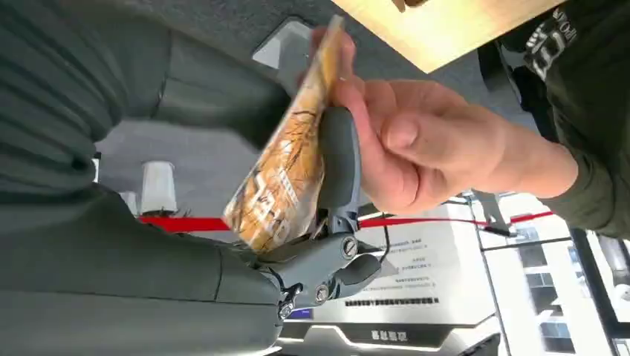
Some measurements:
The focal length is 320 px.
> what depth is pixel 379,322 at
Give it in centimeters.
551.5 cm.
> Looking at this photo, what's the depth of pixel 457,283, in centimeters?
467.9 cm.
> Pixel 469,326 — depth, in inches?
175.6 in.
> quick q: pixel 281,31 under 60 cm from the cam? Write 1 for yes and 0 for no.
0
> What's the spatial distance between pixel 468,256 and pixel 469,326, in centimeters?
100.5 cm.
